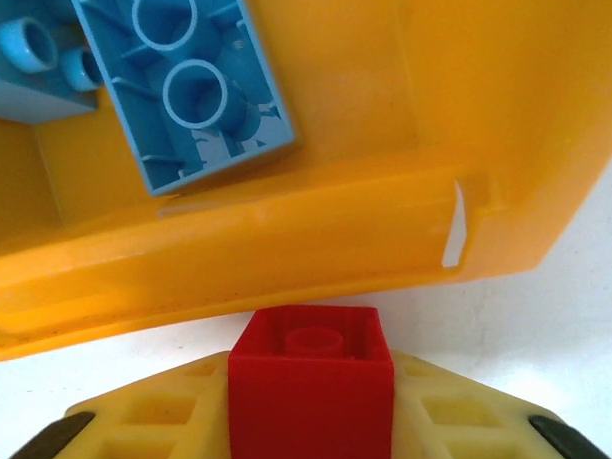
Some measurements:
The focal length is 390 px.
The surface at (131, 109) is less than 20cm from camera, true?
Yes

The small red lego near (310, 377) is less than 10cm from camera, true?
Yes

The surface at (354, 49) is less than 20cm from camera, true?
Yes

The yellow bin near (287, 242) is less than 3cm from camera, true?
No

